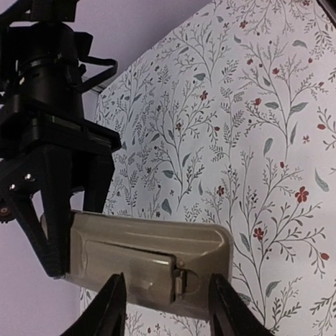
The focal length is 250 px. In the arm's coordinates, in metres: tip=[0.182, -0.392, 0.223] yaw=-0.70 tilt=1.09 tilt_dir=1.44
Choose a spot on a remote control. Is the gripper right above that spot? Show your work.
Remote control: at (148, 260)
Going straight down, the gripper lands at: (181, 285)
Error right in the image ≈ -0.013 m
Error up in the image ≈ 0.011 m
Image right, in the arm's axes = (cos(yaw), sin(yaw)) = (cos(-0.70), sin(-0.70)) = (0.765, -0.644)
Image up, in the arm's axes = (-sin(yaw), cos(yaw)) = (0.644, 0.765)
Move = error right × image right + error up × image up = -0.013 × (0.765, -0.644) + 0.011 × (0.644, 0.765) = (-0.003, 0.017) m
Target = tip + move = (0.182, -0.392) + (-0.003, 0.017) = (0.179, -0.375) m
Length of the move = √((-0.003)² + 0.017²) = 0.017 m
Lined up (within 0.02 m)? 0.017 < 0.02, so yes
